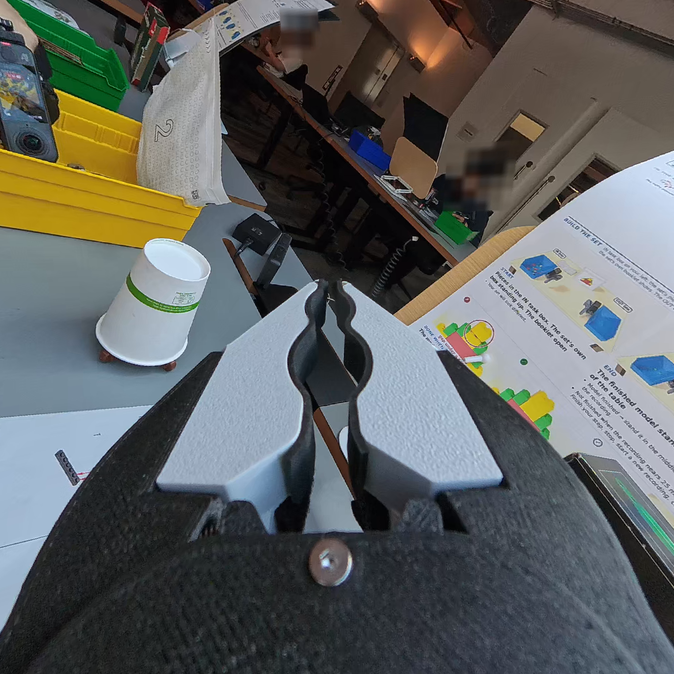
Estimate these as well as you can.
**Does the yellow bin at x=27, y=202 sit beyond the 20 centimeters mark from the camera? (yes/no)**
yes

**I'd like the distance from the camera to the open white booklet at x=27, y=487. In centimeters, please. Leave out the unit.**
26.9

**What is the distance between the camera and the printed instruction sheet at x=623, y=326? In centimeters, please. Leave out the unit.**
31.7

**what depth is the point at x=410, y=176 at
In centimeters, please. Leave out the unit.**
205.7

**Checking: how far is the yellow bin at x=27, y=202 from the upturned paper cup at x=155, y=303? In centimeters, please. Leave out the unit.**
22.0

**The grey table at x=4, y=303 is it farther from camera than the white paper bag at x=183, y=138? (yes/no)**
no

